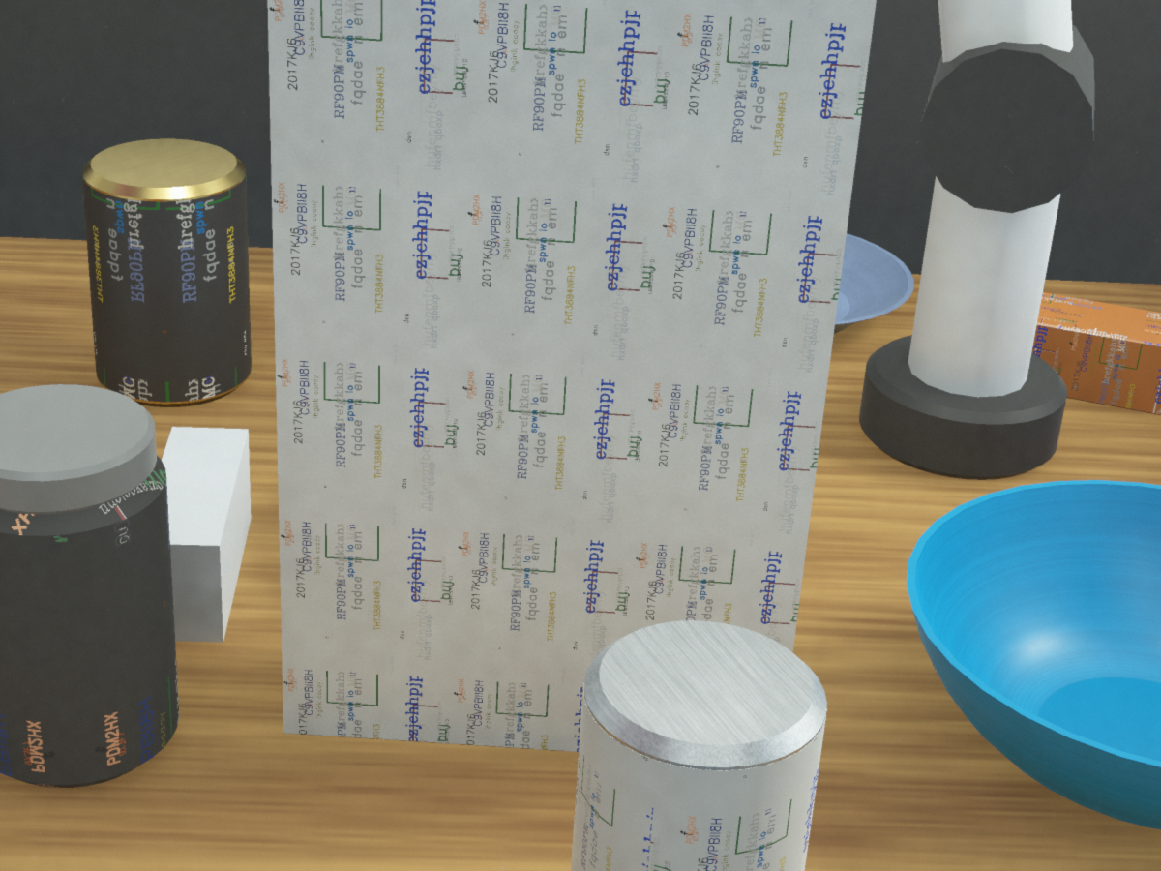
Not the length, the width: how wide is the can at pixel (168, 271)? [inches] around 2.8 inches
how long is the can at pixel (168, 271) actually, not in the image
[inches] around 5.0 inches
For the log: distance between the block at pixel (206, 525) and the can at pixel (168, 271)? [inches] around 7.2 inches
